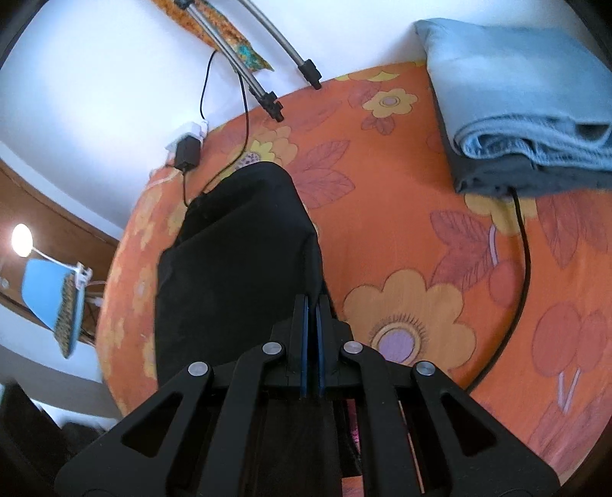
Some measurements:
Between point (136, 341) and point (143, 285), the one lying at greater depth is point (143, 285).
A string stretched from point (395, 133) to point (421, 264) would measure 148 millimeters.
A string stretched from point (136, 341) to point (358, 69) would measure 596 millimeters.
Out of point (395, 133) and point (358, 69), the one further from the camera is point (358, 69).
